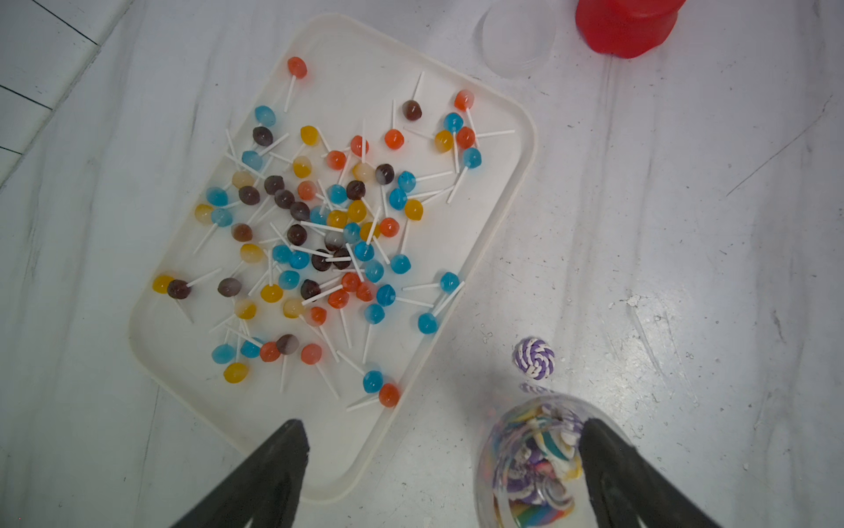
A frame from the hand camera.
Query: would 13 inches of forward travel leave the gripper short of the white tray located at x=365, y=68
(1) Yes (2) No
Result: 2
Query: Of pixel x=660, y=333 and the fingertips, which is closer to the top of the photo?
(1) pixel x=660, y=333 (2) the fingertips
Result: 1
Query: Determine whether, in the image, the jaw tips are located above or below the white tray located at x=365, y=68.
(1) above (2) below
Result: 2
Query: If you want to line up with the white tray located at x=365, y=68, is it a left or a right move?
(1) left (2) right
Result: 1
